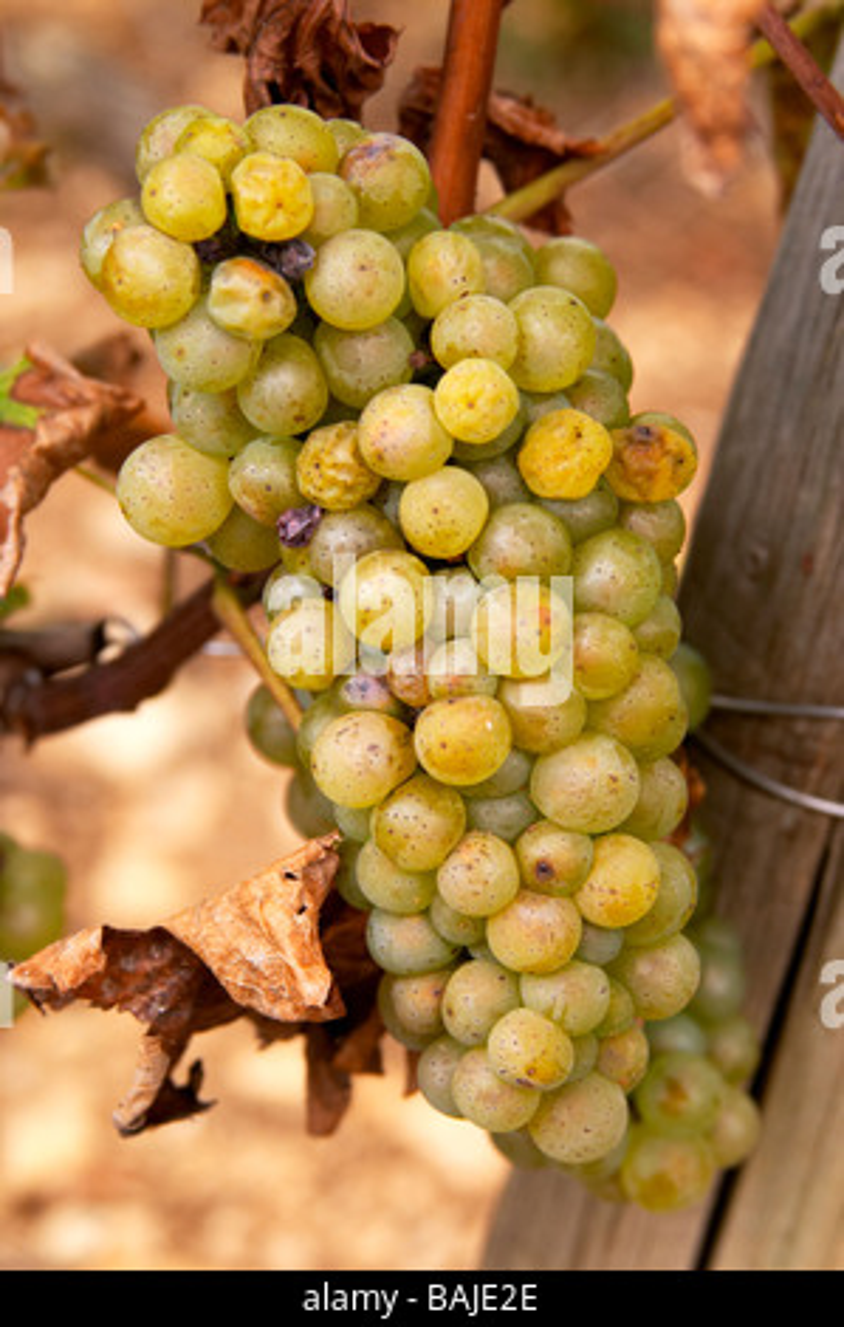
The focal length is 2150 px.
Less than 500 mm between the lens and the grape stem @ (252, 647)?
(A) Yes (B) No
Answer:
A
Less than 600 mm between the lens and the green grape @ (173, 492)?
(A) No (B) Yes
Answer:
B
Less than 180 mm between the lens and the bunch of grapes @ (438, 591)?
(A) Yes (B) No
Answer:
B
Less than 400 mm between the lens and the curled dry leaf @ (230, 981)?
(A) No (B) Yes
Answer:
B
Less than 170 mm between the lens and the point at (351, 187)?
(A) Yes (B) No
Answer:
B
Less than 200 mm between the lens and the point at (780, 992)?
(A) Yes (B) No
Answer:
B
